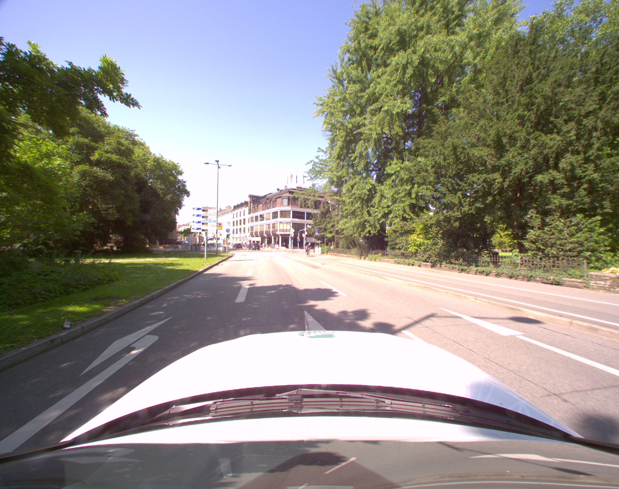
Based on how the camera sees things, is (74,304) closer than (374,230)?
Yes

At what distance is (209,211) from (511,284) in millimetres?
21603

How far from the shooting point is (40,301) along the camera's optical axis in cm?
535

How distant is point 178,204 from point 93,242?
22483 millimetres

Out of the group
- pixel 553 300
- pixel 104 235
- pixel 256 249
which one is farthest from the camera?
pixel 256 249

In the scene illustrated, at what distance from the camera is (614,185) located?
7.95 metres

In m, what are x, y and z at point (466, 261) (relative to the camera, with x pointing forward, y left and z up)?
(13.88, -9.14, -1.08)

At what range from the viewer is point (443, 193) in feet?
35.0

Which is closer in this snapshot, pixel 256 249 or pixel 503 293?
pixel 503 293

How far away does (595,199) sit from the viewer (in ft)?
27.4

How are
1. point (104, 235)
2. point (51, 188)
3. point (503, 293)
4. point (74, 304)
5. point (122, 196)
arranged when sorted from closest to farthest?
point (74, 304)
point (51, 188)
point (503, 293)
point (122, 196)
point (104, 235)

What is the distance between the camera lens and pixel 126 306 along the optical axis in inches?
215

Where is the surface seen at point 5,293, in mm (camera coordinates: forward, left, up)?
(4831, 6428, -1030)

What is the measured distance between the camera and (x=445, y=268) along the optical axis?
527 inches

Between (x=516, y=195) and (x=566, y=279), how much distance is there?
15.7ft

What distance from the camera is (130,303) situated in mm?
5694

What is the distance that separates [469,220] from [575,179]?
4.16 meters

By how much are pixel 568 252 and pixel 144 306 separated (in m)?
13.9

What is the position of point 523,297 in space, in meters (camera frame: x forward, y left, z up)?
(6.44, -5.83, -1.49)

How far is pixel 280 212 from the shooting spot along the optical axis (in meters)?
64.4

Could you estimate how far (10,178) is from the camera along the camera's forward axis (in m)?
5.03

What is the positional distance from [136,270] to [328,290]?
31.6 feet

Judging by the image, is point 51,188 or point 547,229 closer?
point 51,188
